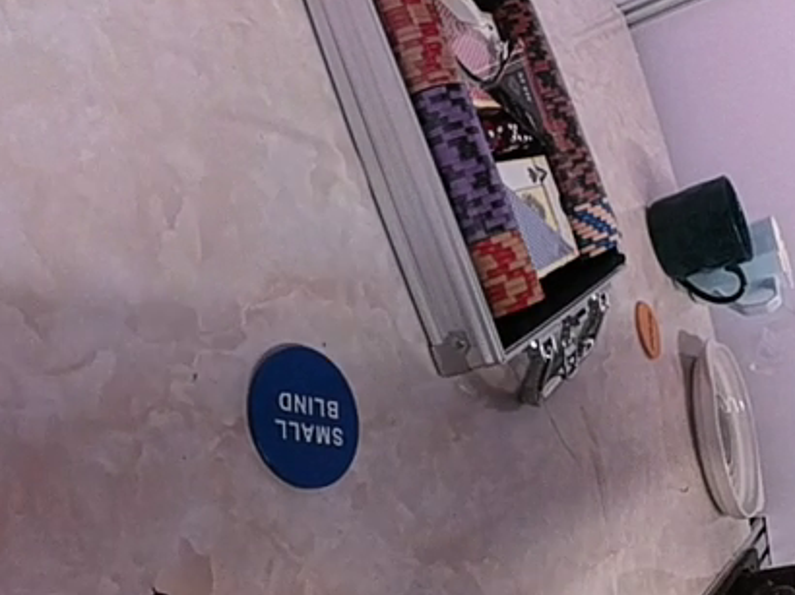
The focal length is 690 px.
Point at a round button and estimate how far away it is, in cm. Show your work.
Pixel: (303, 415)
Edges: (303, 345), (303, 487)
Span in pixels = 487 - 345 = 142 px
Actual span: about 4.9 cm
Depth = focal length * actual span / span in pixels = 690 * 4.9 / 142 = 23.8 cm
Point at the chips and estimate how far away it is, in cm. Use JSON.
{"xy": [454, 156], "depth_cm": 29.0}
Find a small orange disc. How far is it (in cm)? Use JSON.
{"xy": [648, 328], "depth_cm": 56.1}
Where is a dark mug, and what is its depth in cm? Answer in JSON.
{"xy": [695, 229], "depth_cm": 62.6}
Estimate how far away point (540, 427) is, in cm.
36.5
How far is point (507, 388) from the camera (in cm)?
34.8
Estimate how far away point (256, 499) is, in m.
0.203
